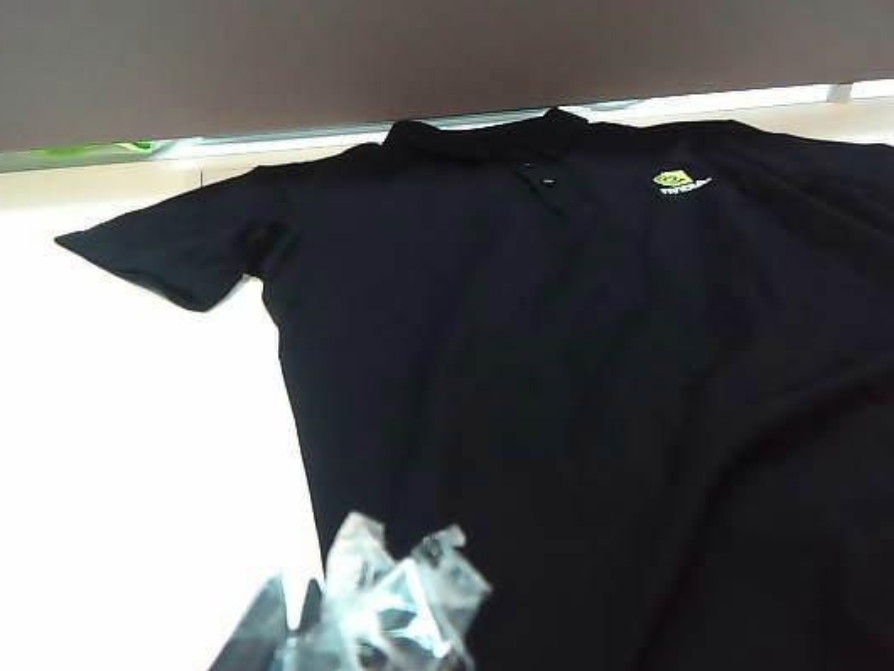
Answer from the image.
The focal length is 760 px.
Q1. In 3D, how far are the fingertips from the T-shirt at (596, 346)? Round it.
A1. ~34 centimetres

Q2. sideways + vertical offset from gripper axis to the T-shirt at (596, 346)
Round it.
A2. right 13 centimetres, then down 14 centimetres

